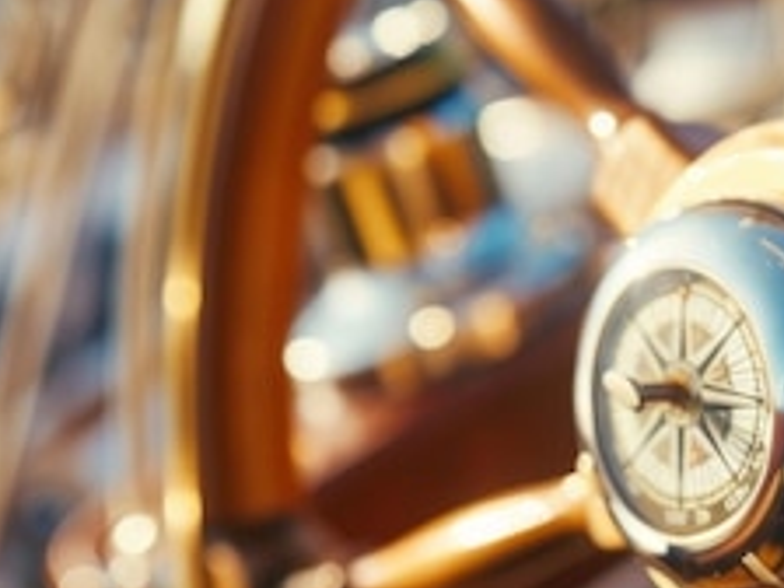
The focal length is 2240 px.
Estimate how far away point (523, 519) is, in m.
0.665
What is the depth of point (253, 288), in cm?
79.7
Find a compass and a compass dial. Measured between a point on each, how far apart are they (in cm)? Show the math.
Compass: pixel (757, 397), depth ≈ 52.1 cm
Compass dial: pixel (684, 404), depth ≈ 54.2 cm
Difference in the image plane ≈ 1.7 cm
Depth difference = 54.2 - 52.1 = 2.1 cm
Total distance = sqrt(difference in the image plane^2 + depth difference^2) = sqrt(1.7^2 + 2.1^2) = 2.7 cm
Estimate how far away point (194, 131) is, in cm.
79.1
